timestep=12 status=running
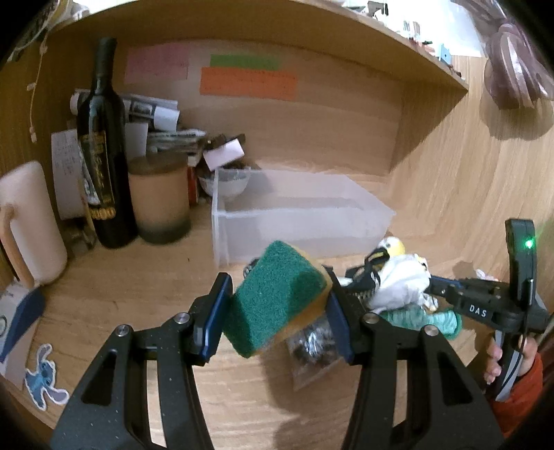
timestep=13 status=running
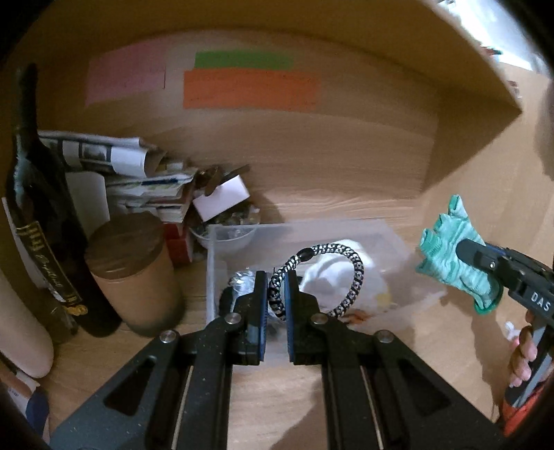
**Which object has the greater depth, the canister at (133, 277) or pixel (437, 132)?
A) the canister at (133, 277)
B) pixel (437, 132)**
B)

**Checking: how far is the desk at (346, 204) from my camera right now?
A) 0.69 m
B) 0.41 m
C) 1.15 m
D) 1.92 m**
B)

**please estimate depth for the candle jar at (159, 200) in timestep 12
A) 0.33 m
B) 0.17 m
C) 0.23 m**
C)

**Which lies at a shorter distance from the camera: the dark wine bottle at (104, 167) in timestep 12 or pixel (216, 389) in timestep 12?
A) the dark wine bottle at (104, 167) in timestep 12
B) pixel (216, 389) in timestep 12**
B)

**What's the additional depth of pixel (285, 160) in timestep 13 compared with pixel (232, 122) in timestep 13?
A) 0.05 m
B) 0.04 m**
A)

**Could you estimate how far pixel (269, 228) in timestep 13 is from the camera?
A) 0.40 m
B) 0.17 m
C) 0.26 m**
C)

